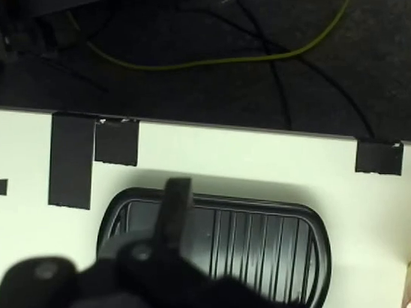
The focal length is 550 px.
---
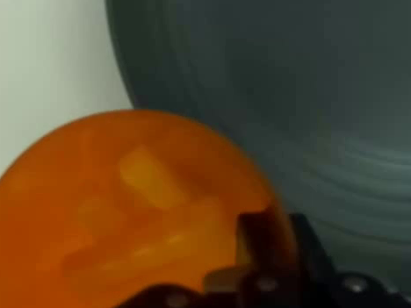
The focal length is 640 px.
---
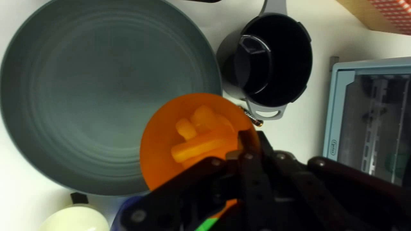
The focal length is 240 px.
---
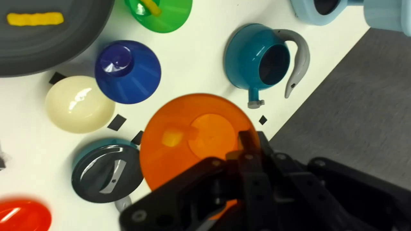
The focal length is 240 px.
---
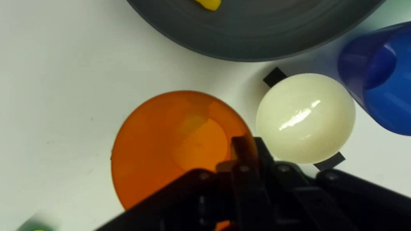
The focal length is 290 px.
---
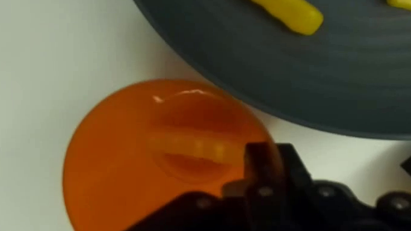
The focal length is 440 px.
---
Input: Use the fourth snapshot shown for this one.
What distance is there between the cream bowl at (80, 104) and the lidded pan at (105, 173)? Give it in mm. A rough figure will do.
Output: 132
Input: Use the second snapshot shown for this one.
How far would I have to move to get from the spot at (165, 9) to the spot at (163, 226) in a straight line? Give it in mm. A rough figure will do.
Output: 115
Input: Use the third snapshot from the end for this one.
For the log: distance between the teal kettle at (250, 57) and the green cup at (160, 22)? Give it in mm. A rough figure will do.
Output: 185
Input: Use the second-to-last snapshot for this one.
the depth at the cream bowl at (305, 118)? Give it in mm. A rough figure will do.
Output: 274
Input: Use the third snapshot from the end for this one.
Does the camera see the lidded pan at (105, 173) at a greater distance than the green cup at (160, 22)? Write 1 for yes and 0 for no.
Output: 1
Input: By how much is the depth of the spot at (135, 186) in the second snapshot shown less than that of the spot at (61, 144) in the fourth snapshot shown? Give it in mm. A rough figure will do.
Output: 181
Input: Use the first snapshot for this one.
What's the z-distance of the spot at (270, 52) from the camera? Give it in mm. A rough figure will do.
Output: 1383
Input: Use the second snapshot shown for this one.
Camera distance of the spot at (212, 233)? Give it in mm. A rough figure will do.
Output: 175
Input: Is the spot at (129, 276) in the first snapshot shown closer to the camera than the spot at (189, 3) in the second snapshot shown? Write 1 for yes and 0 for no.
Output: 1
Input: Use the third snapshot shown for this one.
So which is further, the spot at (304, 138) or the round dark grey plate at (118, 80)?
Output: spot at (304, 138)
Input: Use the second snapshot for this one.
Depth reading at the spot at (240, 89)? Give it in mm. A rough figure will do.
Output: 268
